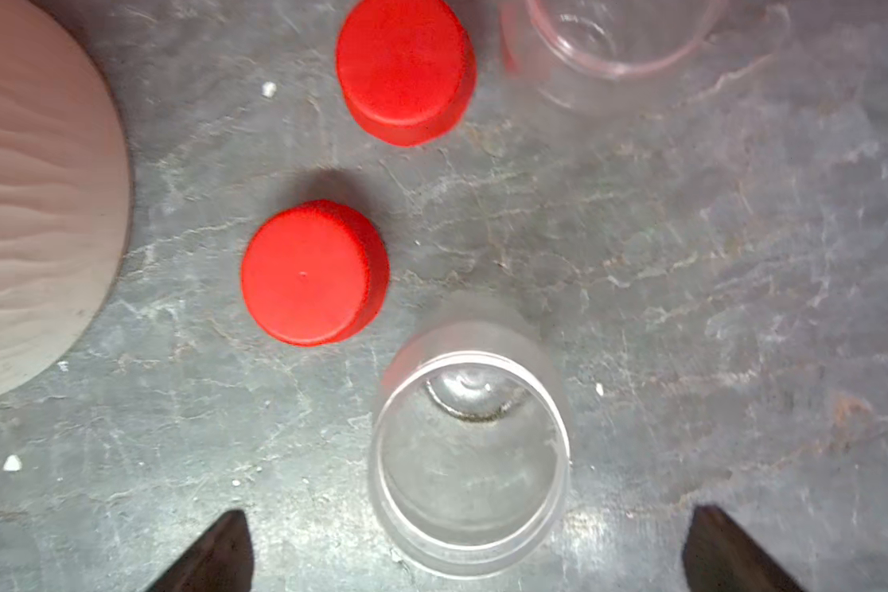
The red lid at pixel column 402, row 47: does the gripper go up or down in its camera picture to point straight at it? Up.
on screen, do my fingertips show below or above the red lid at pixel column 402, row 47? Below.
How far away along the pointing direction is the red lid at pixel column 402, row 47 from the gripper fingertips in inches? 8 inches.
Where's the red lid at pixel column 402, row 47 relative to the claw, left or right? Left.
